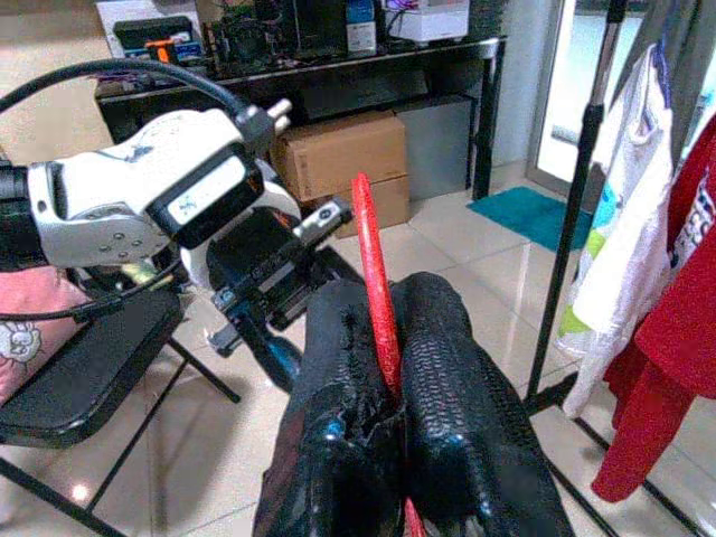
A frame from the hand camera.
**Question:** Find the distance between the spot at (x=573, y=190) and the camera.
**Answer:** 77.5 centimetres

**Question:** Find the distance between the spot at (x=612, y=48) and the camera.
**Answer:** 68.3 centimetres

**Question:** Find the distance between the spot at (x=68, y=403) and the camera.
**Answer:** 79.2 centimetres

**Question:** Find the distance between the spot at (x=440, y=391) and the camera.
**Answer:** 6.1 centimetres

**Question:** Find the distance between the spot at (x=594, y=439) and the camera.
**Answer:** 98.4 centimetres

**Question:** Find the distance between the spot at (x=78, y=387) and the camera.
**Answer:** 81.5 centimetres

